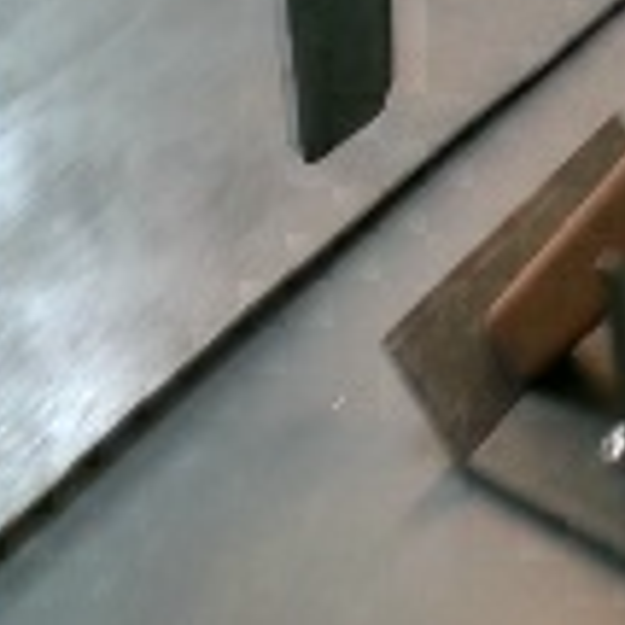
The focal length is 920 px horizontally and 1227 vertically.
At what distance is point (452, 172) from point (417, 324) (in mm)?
169

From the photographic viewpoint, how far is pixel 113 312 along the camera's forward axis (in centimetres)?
40.1

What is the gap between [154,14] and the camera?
1.493ft

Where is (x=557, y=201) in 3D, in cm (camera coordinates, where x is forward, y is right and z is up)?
(32.0, 8.7, 3.0)

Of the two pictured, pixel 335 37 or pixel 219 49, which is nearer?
pixel 335 37

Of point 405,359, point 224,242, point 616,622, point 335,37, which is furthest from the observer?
point 224,242

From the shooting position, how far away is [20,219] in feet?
1.343

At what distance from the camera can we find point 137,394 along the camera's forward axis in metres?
0.390

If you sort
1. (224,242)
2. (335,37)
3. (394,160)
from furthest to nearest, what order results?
(394,160)
(224,242)
(335,37)

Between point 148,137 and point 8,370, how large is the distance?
101 mm

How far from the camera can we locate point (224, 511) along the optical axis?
330 mm

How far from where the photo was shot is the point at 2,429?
1.239 feet

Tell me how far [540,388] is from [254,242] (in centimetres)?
16.6

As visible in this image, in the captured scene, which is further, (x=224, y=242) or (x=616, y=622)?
(x=224, y=242)

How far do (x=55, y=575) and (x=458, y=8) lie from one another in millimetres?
291

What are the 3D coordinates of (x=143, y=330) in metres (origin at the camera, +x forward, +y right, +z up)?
(0.400, -0.069, -0.007)

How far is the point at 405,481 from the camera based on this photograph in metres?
0.301

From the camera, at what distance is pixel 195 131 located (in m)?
0.436

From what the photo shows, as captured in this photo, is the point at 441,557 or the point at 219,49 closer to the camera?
the point at 441,557

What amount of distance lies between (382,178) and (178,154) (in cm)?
9.3

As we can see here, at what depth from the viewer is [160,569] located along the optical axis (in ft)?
1.056

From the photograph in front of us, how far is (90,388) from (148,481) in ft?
0.143

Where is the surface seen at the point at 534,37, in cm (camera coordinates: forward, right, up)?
(48.9, 11.8, 10.9)
